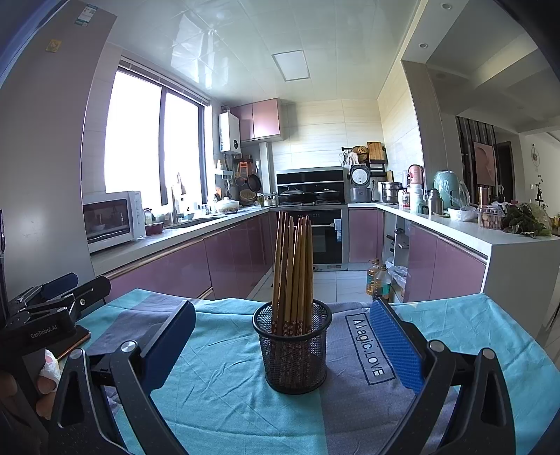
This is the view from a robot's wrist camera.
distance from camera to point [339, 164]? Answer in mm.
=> approx. 2753 mm
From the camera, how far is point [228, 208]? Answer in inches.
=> approx. 83.9 in
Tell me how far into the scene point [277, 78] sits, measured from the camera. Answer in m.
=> approx. 1.920 m
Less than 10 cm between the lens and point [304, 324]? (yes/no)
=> no
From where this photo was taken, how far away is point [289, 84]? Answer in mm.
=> approx. 2066 mm
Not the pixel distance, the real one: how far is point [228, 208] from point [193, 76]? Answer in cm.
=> approx. 151.8 cm
